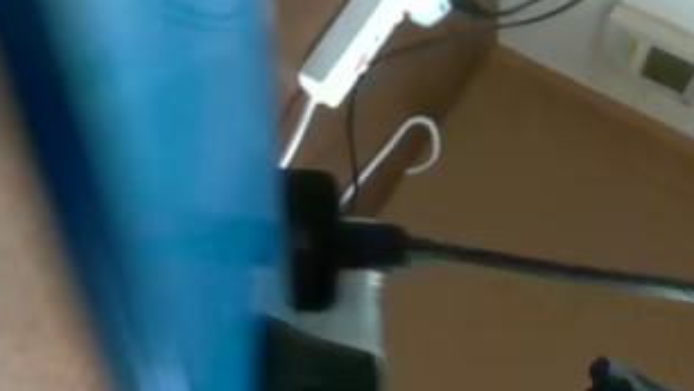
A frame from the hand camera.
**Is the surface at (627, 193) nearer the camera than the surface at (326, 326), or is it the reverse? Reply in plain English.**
The surface at (326, 326).

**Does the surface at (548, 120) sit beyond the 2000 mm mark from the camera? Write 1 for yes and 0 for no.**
0

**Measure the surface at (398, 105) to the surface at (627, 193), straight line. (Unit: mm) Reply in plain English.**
I get 371 mm.

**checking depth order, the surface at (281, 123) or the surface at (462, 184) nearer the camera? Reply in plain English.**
Should be the surface at (281, 123).

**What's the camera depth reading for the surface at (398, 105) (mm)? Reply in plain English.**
The surface at (398, 105) sits about 848 mm away.

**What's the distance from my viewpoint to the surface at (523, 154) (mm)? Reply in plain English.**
Looks like 1048 mm.

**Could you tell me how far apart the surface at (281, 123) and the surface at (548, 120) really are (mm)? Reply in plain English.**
553 mm or so.

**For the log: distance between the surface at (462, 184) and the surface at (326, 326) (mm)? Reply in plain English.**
About 840 mm, straight-line.

